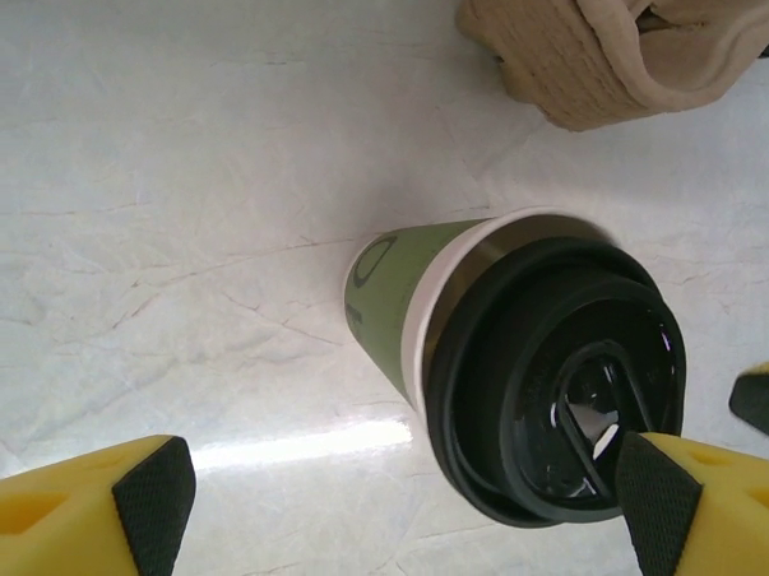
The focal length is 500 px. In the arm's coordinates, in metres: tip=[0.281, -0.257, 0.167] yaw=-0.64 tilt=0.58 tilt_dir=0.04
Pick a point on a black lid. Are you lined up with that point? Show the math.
Black lid: pixel (555, 377)
Where the gripper would land: (252, 321)
Error right in the image ≈ 0.053 m
Error up in the image ≈ 0.003 m
Image right, in the arm's axes = (cos(yaw), sin(yaw)) = (cos(-0.64), sin(-0.64)) = (0.802, -0.597)
Image up, in the arm's axes = (-sin(yaw), cos(yaw)) = (0.597, 0.802)
Move = error right · image right + error up · image up = 0.053 · (0.802, -0.597) + 0.003 · (0.597, 0.802) = (0.044, -0.029) m
Target = tip + move = (0.281, -0.257) + (0.044, -0.029) = (0.325, -0.286) m
Length of the move = √(0.044² + (-0.029)²) = 0.053 m
Lined up (within 0.02 m)? 0.053 ≥ 0.02, so no
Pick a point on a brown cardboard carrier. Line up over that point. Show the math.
Brown cardboard carrier: pixel (598, 42)
Where the gripper would land: (252, 321)
Error right in the image ≈ 0.103 m
Error up in the image ≈ 0.106 m
Image right, in the arm's axes = (cos(yaw), sin(yaw)) = (cos(-0.64), sin(-0.64)) = (0.802, -0.597)
Image up, in the arm's axes = (-sin(yaw), cos(yaw)) = (0.597, 0.802)
Move = error right · image right + error up · image up = 0.103 · (0.802, -0.597) + 0.106 · (0.597, 0.802) = (0.146, 0.024) m
Target = tip + move = (0.281, -0.257) + (0.146, 0.024) = (0.427, -0.233) m
Length of the move = √(0.146² + 0.024²) = 0.148 m
Already lined up (within 0.02 m)? 0.148 ≥ 0.02, so no
